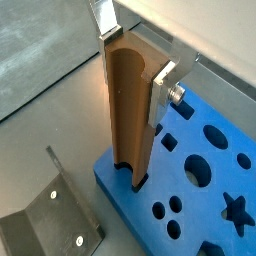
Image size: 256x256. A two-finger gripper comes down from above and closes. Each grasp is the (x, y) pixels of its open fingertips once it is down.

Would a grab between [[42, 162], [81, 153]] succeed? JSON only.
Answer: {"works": false, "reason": "off_balance"}

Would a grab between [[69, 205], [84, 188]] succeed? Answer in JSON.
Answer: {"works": true}

